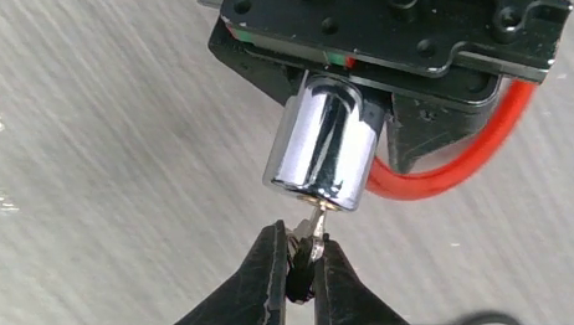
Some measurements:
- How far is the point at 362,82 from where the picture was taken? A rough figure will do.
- 12 centimeters.
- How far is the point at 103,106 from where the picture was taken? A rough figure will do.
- 25 centimeters.
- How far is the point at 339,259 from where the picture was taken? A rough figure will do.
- 12 centimeters.
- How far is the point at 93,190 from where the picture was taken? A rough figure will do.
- 25 centimeters.
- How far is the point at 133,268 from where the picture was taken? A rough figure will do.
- 25 centimeters.
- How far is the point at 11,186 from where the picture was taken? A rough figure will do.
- 24 centimeters.
